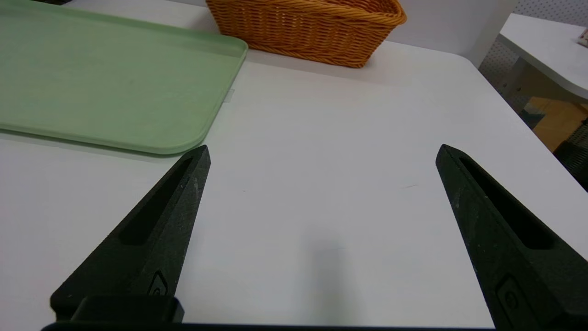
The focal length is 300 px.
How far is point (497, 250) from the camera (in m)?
0.079
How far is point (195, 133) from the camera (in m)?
0.285
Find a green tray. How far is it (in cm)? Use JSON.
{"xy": [115, 82], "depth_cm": 32.7}
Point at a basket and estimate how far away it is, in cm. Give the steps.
Position in the image: (329, 31)
Edge pixels: (222, 33), (388, 33)
Span in pixels = 388 - 222 = 166 px
Physical span: about 23.9 cm
Depth = focal length * physical span / span in pixels = 300 * 23.9 / 166 = 43.2 cm
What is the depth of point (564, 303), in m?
0.060
